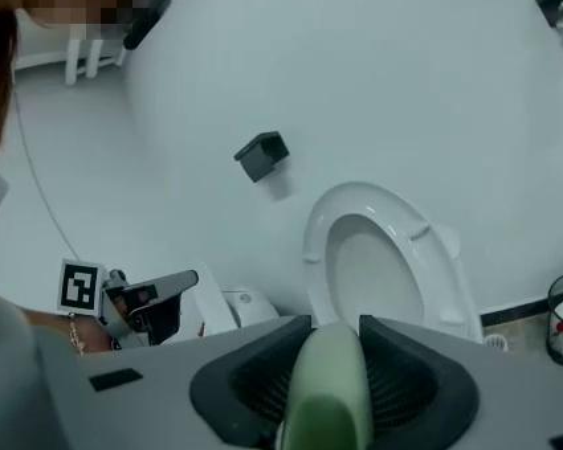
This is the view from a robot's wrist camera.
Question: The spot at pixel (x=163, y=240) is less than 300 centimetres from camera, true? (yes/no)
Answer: Yes.

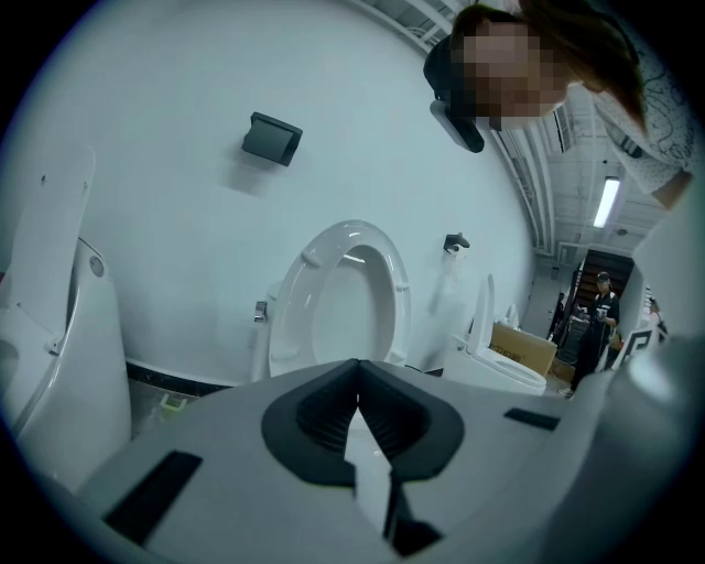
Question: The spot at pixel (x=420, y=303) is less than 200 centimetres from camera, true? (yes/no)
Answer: Yes.

